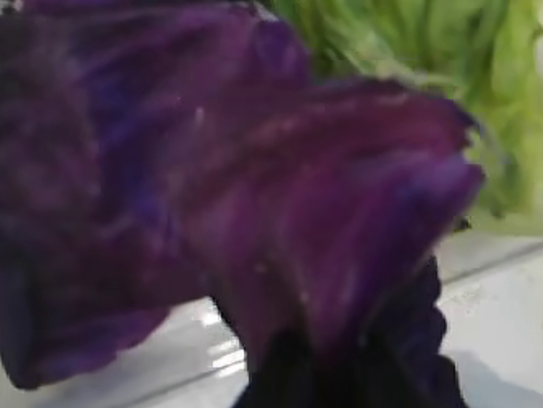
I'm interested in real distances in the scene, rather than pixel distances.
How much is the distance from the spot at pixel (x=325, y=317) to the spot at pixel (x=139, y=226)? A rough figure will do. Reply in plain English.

Roughly 12 cm in a straight line.

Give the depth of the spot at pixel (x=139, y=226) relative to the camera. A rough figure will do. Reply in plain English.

Depth: 21 cm.

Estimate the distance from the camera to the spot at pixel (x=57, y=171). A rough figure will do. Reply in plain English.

Roughly 21 cm from the viewpoint.

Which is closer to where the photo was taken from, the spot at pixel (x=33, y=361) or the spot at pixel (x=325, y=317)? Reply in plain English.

Going with the spot at pixel (x=325, y=317).

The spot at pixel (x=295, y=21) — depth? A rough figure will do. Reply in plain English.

Close to 24 cm.

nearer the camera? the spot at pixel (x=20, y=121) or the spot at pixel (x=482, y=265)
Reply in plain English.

The spot at pixel (x=20, y=121), I think.

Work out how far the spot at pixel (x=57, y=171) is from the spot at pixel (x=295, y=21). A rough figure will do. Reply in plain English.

Roughly 8 cm in a straight line.

